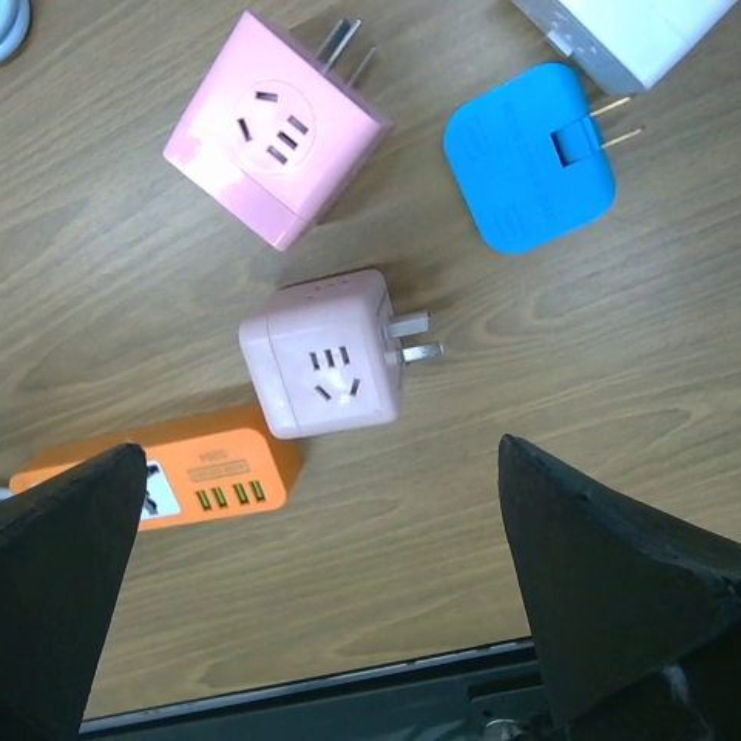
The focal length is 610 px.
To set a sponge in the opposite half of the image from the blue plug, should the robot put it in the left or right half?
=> left
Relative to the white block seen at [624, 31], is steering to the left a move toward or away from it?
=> away from
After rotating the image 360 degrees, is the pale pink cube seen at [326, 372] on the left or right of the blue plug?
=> left
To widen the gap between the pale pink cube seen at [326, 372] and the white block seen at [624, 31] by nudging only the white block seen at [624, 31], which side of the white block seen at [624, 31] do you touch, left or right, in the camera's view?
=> left
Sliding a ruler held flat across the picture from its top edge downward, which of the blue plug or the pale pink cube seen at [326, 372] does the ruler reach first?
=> the blue plug
